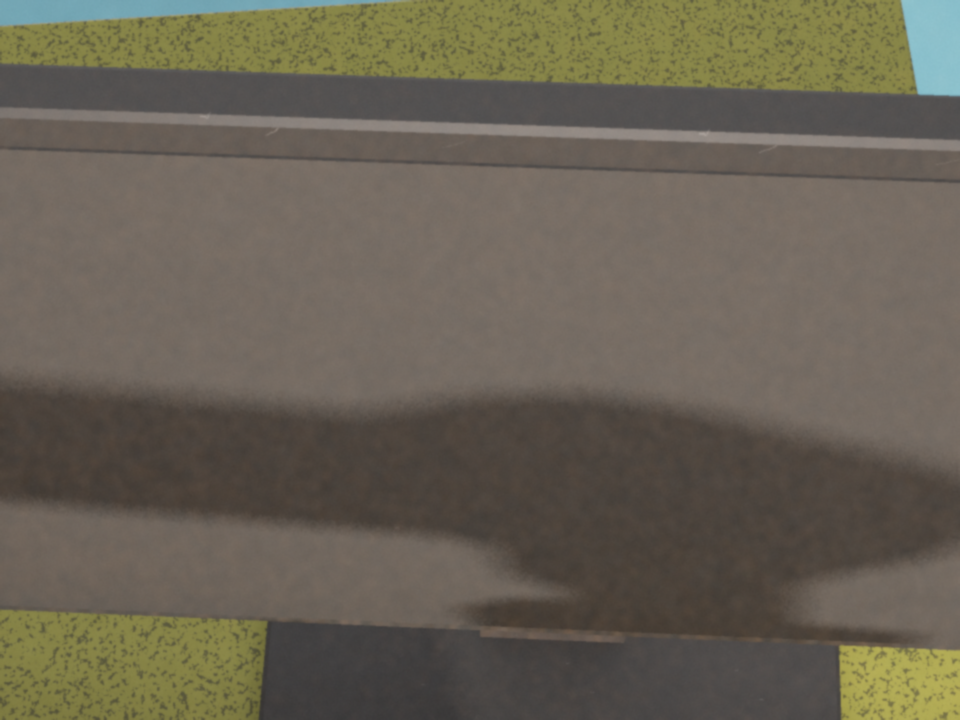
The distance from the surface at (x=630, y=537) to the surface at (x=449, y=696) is 8.6 inches.
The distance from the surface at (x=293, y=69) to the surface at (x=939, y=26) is 34.3 inches.
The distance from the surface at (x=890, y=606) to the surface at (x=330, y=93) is 12.5 inches.
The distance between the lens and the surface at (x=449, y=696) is 23.6 inches.
